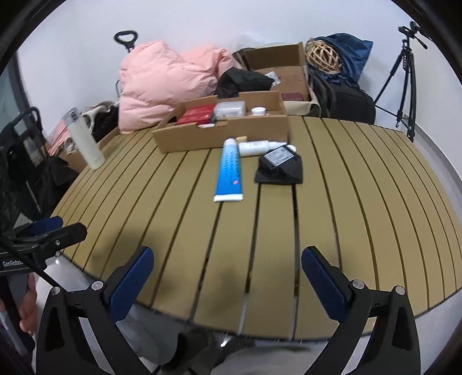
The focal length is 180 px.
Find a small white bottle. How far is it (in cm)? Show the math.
Location: (255, 148)
Edge pixels: (238, 150), (282, 145)
Size in pixels = √((282 − 238)² + (150 − 145)²) = 44 px
Actual size ≈ 8.6 cm
Distance from the camera = focal length × actual size / size in pixels = 180 × 8.6 / 44 = 35.2 cm
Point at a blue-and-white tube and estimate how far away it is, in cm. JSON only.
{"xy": [230, 170], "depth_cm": 29.9}
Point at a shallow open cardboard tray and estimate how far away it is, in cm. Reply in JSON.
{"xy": [222, 134], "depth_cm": 34.9}
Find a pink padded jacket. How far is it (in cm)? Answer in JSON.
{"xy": [165, 84], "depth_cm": 45.2}
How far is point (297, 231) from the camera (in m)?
0.224
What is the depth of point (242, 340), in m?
0.142
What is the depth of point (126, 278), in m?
0.070
